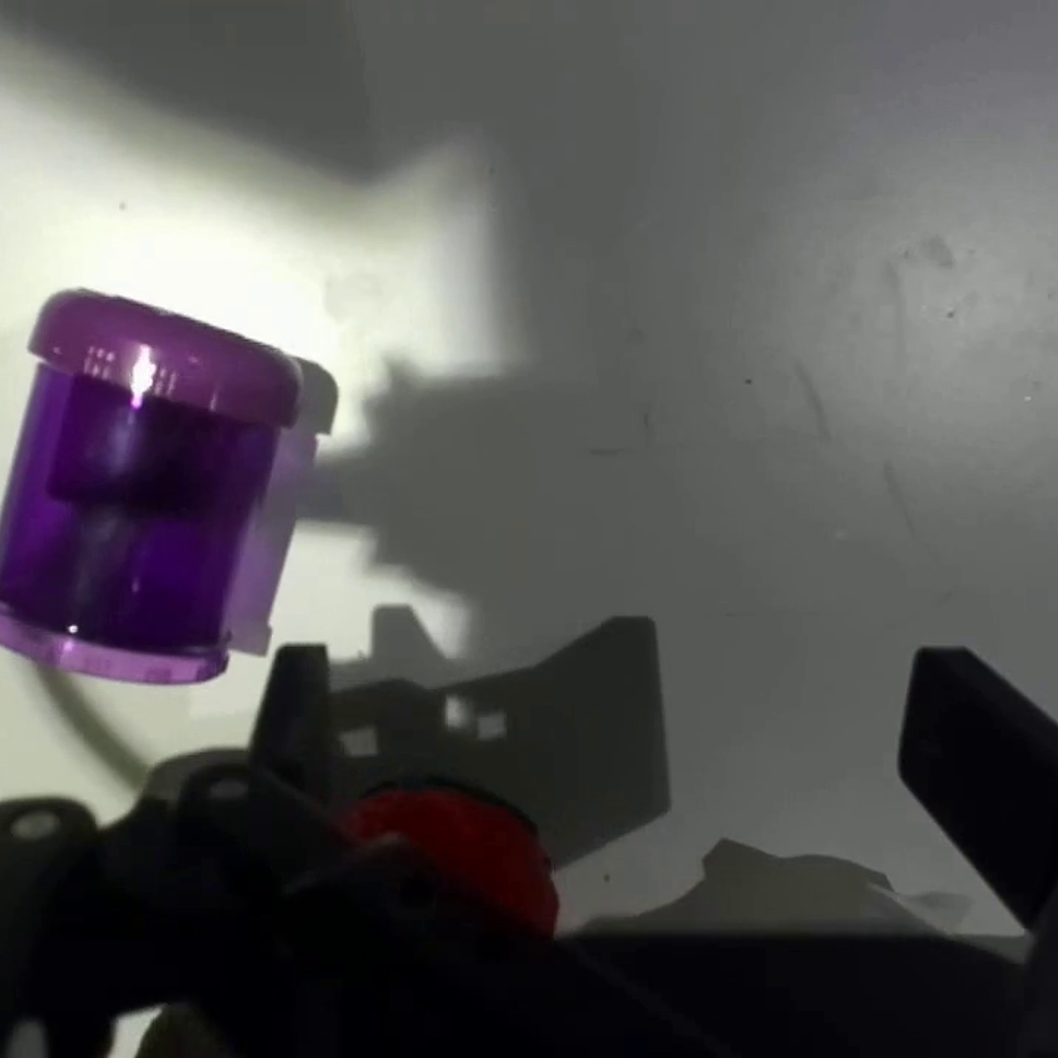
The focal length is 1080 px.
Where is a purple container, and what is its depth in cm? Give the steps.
Location: (122, 592)
Edges: (102, 677), (190, 319)
Apparent size = sqrt((190 - 102)^2 + (677 - 319)^2) = 369 px
Real size: about 6.0 cm
Depth = focal length * real size / apparent size = 1080 * 6.0 / 369 = 17.6 cm
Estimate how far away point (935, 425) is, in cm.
21.4
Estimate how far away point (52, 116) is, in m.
0.205
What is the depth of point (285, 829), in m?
0.108
